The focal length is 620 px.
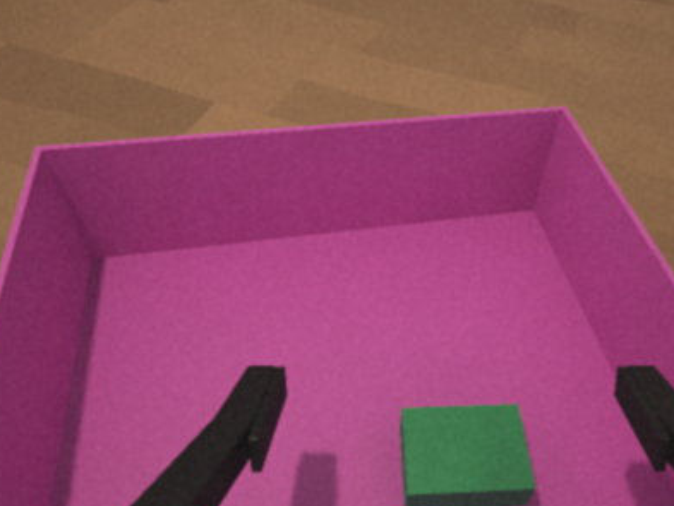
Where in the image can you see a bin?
(361, 335)

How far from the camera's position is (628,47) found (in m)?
0.385

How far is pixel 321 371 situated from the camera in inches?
9.04

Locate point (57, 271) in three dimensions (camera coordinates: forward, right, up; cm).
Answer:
(22.9, -9.5, -0.6)

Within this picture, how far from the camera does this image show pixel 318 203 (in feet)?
0.856

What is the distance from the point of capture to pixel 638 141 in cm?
32.0

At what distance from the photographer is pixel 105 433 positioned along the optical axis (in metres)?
0.218

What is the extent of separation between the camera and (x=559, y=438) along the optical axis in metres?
0.209

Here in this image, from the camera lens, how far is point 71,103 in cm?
34.5

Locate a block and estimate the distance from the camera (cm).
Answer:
(463,458), 19.1 cm

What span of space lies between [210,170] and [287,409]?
3.64 inches

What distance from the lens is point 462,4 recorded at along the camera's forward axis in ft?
1.386

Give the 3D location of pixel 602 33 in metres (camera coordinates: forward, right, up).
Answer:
(0.397, 0.179, 0.148)
